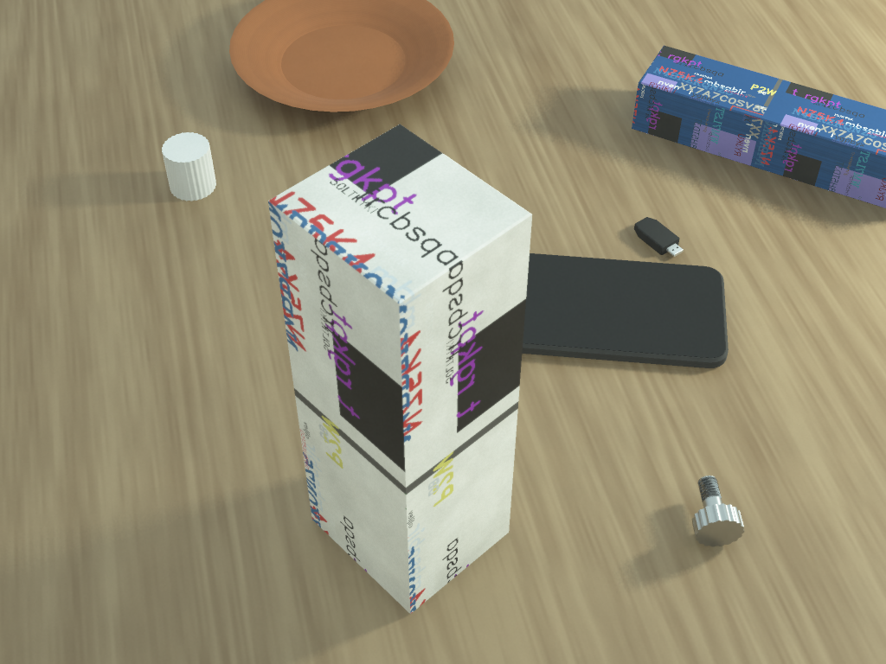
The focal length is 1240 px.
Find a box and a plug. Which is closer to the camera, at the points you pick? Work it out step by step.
Box: pixel (405, 355), depth ≈ 45.4 cm
Plug: pixel (658, 237), depth ≈ 75.6 cm
Compare the depths: 45.4 < 75.6
Closer to the camera: box
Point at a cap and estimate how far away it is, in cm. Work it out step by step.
Location: (189, 166)
Edge pixels: (182, 133), (196, 200)
Size in the image = √((196 - 182)² + (200 - 133)²) = 68 px
Real size ≈ 4.3 cm
Distance = focal length · real size / size in the image = 1240 · 4.3 / 68 = 78.4 cm
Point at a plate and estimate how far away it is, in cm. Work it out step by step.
Location: (341, 51)
Edge pixels: (230, 55), (451, 55)
Size in the image = 451 - 230 = 221 px
Real size ≈ 15.3 cm
Distance = focal length · real size / size in the image = 1240 · 15.3 / 221 = 85.8 cm
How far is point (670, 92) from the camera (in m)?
0.801
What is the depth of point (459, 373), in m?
0.491
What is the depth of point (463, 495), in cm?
55.8
